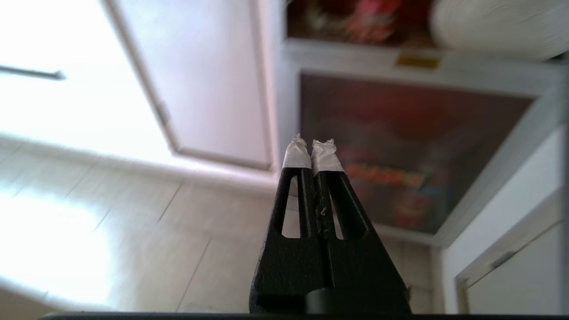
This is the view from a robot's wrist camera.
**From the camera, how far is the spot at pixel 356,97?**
I'd say 774 mm.

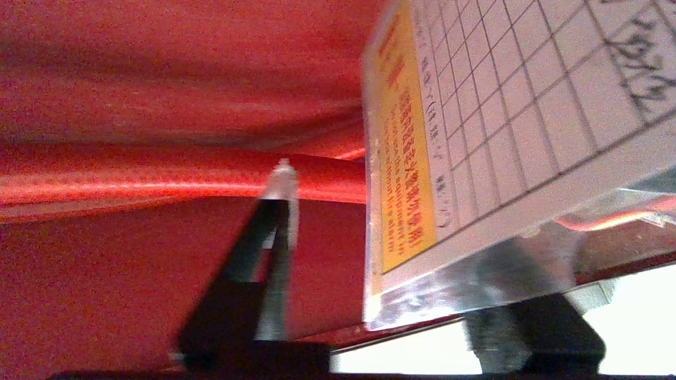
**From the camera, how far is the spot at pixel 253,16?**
I'd say 156 mm.

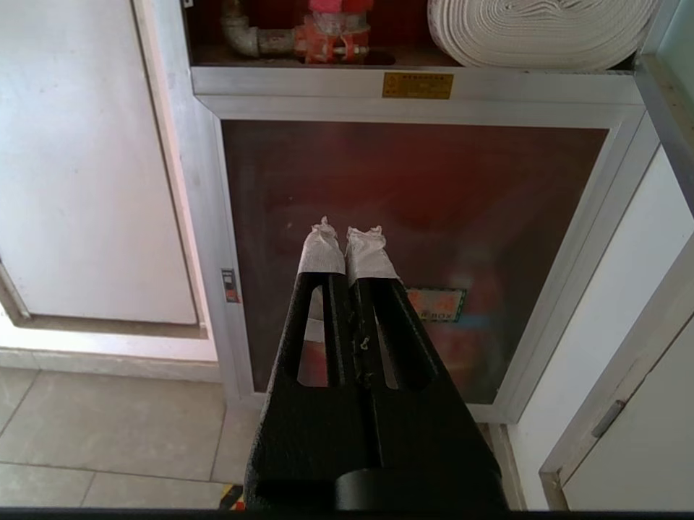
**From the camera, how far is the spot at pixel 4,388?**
I'd say 1315 mm.

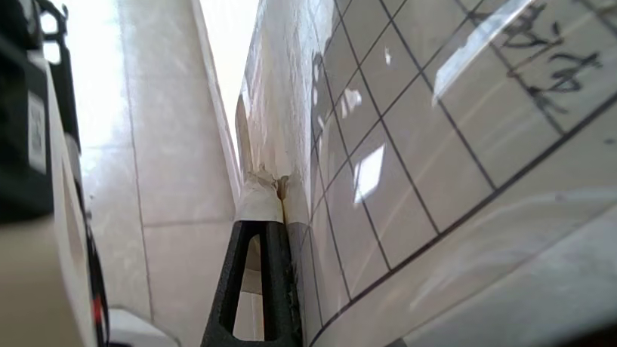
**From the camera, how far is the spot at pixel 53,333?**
I'd say 240 mm.

